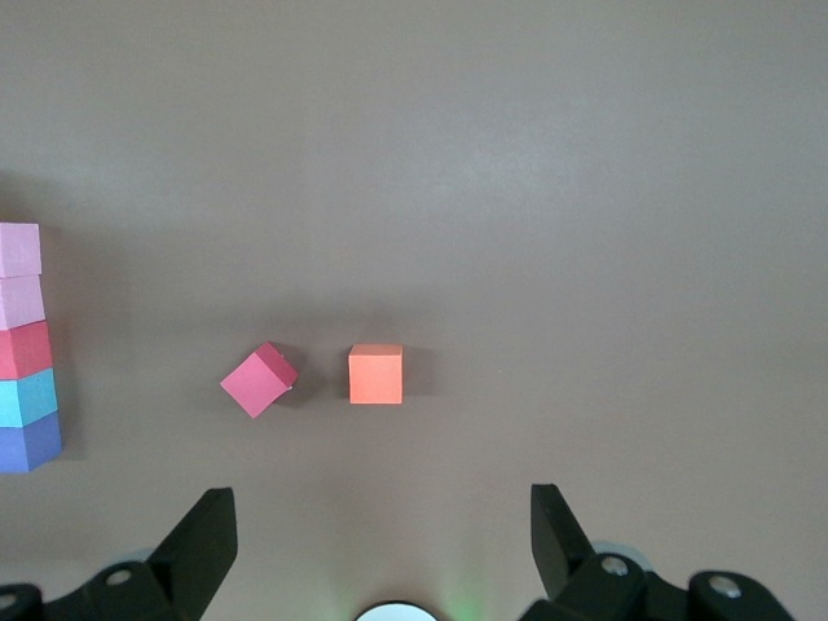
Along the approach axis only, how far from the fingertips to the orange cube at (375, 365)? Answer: 423 millimeters.
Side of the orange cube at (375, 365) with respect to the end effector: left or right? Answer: Left.
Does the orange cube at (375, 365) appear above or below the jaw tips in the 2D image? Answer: Above.
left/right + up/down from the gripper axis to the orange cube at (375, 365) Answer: Left 34 millimeters / down 52 millimeters.
